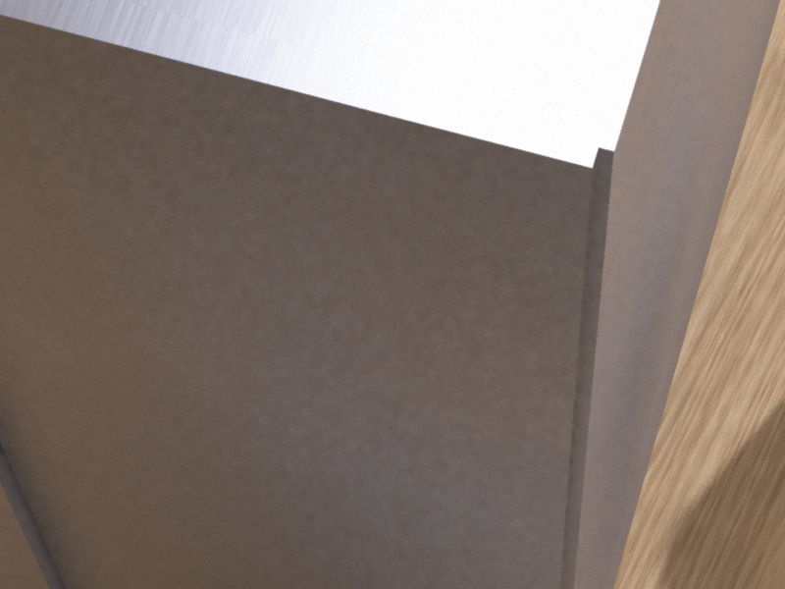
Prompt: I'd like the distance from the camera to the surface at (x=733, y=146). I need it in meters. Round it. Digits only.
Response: 1.2

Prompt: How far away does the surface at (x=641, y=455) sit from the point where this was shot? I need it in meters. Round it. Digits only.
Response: 1.1

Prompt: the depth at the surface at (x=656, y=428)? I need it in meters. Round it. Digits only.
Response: 1.2

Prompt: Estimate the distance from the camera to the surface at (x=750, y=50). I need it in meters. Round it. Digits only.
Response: 1.1

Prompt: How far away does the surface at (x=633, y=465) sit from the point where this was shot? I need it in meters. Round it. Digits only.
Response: 1.1

